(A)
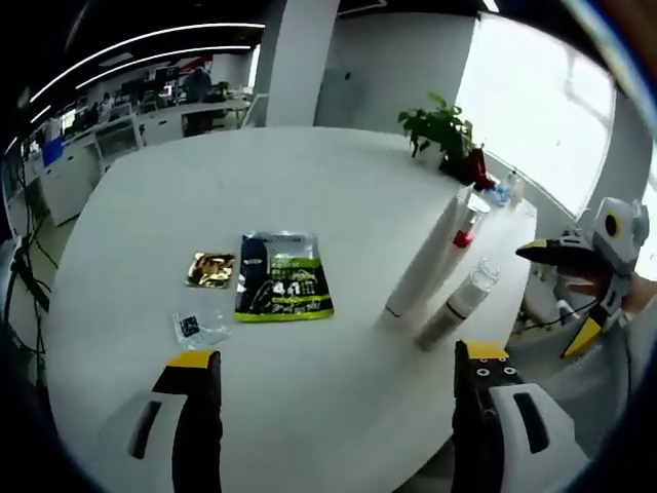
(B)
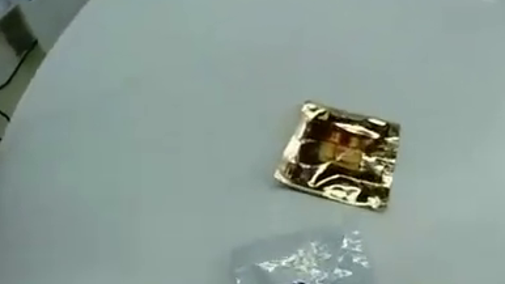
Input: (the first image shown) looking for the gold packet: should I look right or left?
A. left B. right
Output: A. left
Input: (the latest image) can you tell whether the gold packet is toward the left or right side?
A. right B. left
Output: A. right
